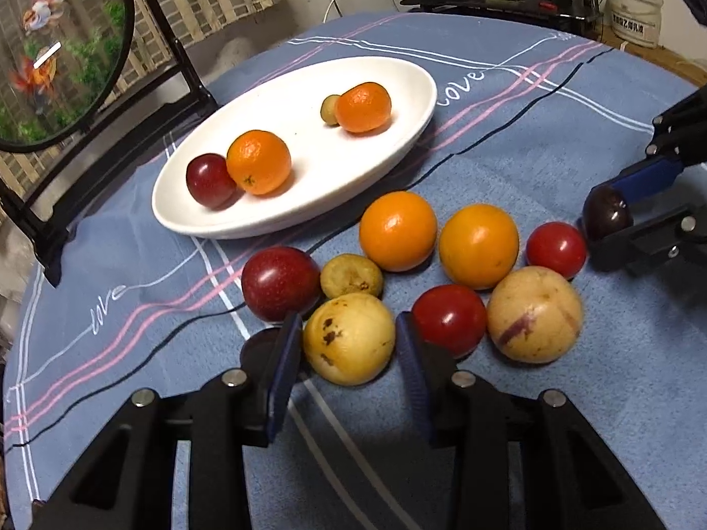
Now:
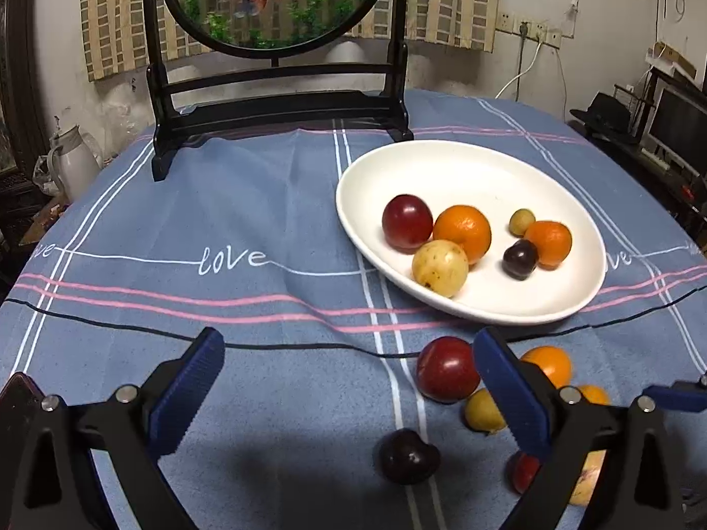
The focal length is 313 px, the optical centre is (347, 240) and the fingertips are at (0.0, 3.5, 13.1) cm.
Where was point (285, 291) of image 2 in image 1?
[139, 303]
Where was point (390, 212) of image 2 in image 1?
[191, 184]
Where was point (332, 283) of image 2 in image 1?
[180, 273]
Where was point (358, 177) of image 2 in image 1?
[172, 174]
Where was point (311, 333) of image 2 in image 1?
[165, 325]
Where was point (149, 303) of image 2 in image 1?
[73, 380]
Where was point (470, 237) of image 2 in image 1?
[257, 156]
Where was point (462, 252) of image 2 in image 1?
[259, 173]
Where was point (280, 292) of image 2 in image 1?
[136, 306]
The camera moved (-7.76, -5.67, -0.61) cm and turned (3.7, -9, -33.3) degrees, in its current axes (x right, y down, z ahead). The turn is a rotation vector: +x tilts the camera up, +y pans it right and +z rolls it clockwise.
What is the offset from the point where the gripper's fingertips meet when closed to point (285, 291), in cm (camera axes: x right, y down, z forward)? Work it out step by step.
Match in image 1: (139, 303)
Lens distortion: too large to triangulate
Depth ≈ 20.6 cm
Right of the camera ≈ -4.2 cm
Down from the camera ≈ 3.5 cm
From the fingertips = (right, down, depth) - fingertips = (-4.2, 3.5, 20.6) - (0.0, 3.5, 13.1) = (-4.2, 0.0, 7.5) cm
Between the fingers? no
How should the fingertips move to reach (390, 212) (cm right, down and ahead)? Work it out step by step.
Match in image 1: (191, 184)
Lens distortion: too large to triangulate
Depth ≈ 23.0 cm
Right of the camera = (x - centre x) * depth / focal length = (390 - 347) * 23.0 / 313 = 3.2 cm
Down from the camera = (y - centre y) * depth / focal length = (212 - 240) * 23.0 / 313 = -2.1 cm
From the fingertips = (right, down, depth) - fingertips = (3.2, -2.1, 23.0) - (0.0, 3.5, 13.1) = (3.2, -5.6, 9.9) cm
Between the fingers? no
